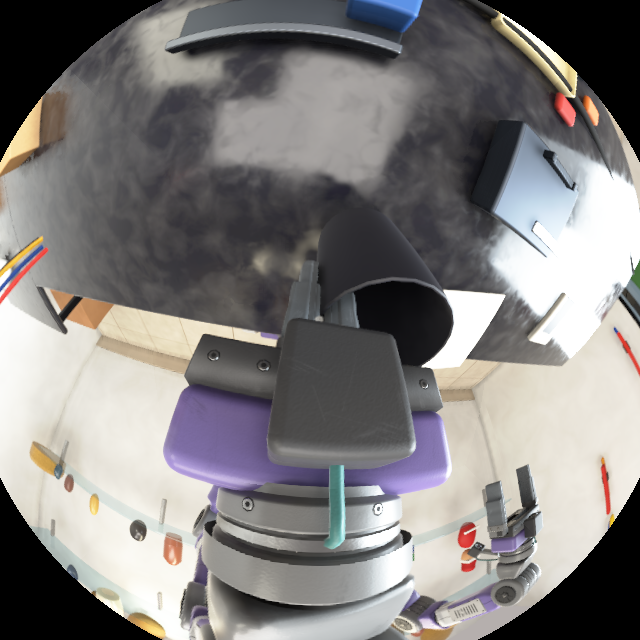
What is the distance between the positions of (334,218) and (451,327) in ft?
0.47

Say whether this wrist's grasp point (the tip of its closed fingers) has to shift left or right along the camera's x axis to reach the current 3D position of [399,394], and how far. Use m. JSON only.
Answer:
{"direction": "right", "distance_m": 0.018}

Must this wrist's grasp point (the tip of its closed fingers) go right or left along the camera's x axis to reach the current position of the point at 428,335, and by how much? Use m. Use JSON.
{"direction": "right", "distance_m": 0.080}

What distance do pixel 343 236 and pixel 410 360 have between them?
4.10 inches

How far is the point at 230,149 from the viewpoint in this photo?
0.547 feet

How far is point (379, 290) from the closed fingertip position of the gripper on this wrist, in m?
0.09

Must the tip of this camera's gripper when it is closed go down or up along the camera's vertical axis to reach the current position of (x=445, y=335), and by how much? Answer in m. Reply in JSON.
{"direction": "down", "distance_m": 0.040}

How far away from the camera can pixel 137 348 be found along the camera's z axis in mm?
1651

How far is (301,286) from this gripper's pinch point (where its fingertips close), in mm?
40

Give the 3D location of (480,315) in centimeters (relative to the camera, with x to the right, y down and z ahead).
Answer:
(29.9, -0.8, 32.3)

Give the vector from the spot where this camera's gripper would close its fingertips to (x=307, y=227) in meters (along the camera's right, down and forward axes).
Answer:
(-0.015, -0.079, 0.083)

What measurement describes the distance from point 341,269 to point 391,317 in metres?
0.10

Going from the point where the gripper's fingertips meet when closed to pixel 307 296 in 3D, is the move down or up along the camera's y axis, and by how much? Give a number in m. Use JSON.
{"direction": "down", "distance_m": 0.018}

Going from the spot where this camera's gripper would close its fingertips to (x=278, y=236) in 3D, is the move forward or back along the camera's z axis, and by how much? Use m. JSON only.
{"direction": "forward", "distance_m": 0.090}

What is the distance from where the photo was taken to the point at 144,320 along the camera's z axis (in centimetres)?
140.4

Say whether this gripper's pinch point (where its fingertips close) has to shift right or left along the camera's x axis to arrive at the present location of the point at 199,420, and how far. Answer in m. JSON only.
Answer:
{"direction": "left", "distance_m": 0.034}

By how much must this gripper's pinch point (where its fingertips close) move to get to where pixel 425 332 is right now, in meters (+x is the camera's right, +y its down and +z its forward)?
(0.079, 0.040, -0.006)

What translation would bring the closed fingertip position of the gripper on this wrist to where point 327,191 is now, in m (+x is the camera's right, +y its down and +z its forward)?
(0.008, -0.111, 0.052)

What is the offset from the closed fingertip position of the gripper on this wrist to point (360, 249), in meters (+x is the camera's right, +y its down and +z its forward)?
(0.023, -0.011, -0.035)

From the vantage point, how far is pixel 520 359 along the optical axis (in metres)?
0.45
